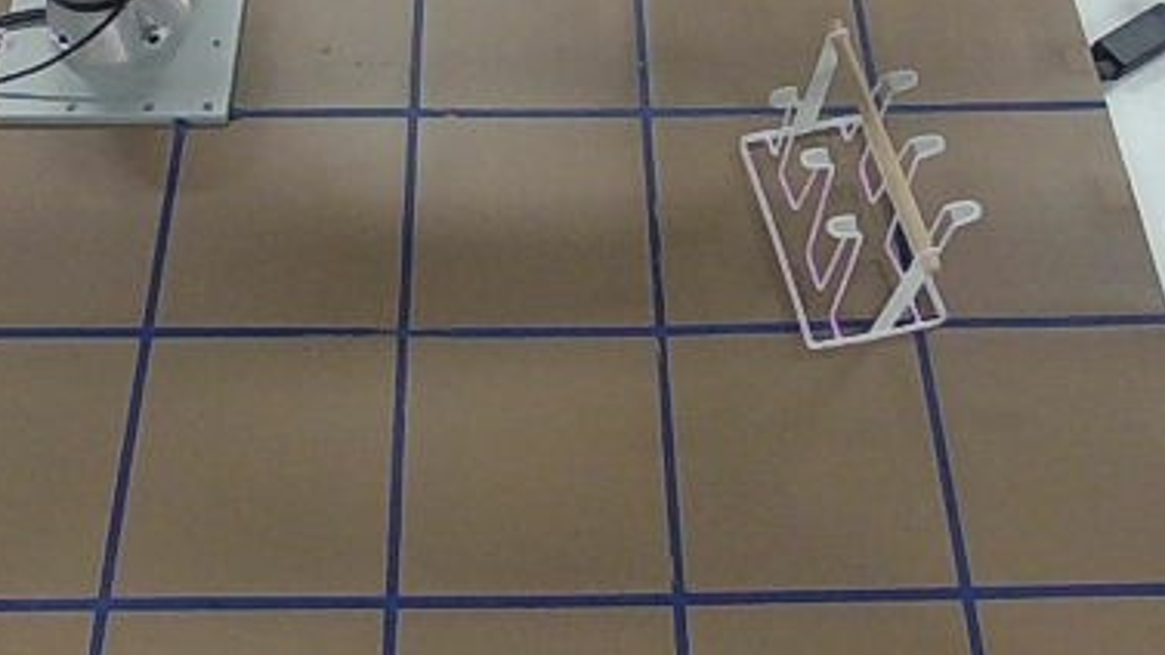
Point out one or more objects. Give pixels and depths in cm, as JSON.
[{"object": "black power adapter", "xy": [1114, 50], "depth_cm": 128.4}, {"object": "white wire cup rack", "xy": [835, 183], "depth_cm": 113.9}]
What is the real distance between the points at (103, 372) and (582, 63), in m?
0.564
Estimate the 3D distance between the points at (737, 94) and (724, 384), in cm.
31.7
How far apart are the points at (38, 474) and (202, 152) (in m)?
0.340
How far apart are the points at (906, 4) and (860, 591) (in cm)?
62.6
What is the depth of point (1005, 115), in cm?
117.2
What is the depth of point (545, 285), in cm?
108.7
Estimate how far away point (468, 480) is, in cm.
99.8
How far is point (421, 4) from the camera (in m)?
1.255
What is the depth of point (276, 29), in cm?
123.6
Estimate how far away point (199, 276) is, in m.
1.091
